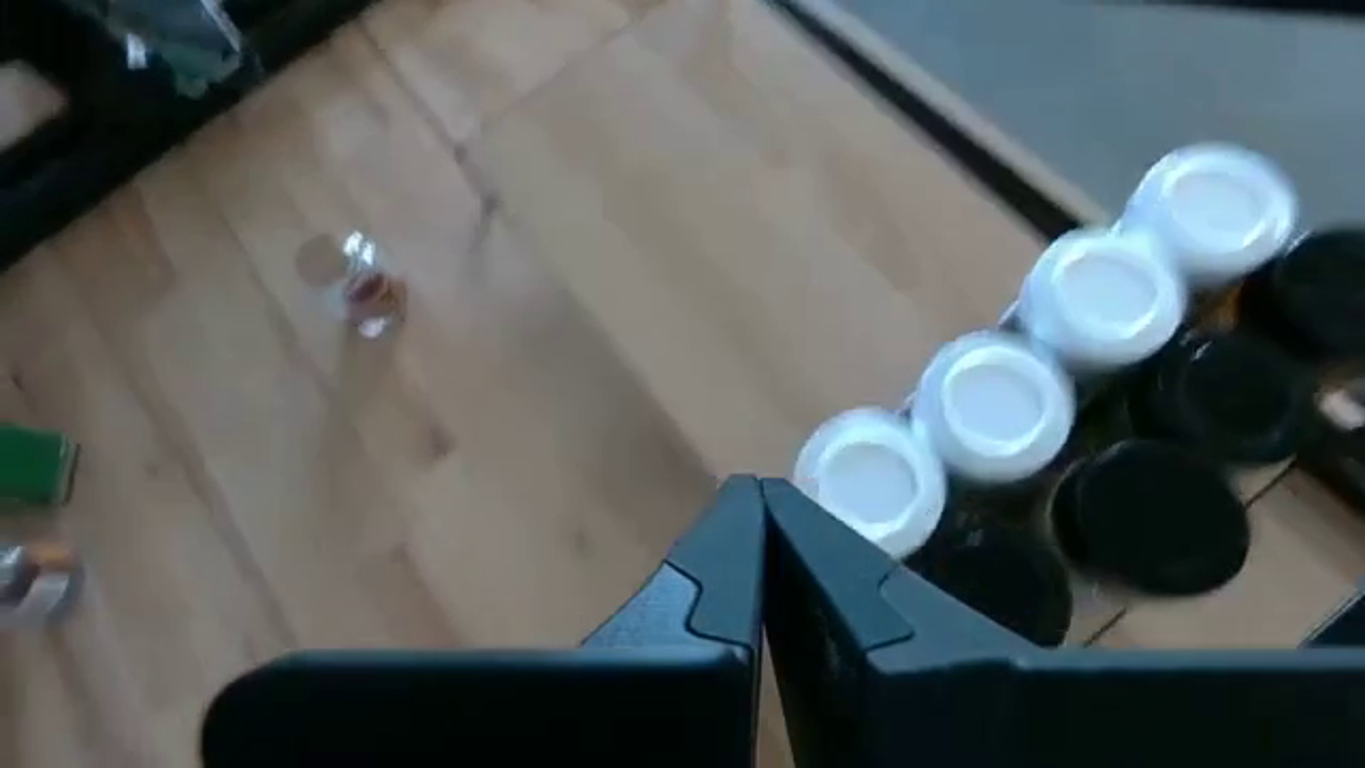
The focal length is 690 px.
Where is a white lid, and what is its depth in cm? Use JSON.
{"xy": [869, 468], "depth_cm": 20.8}
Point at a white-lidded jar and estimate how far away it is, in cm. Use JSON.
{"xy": [1216, 201], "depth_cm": 21.8}
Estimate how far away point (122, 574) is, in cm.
40.2
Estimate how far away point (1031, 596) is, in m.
0.19
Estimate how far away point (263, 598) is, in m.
0.39
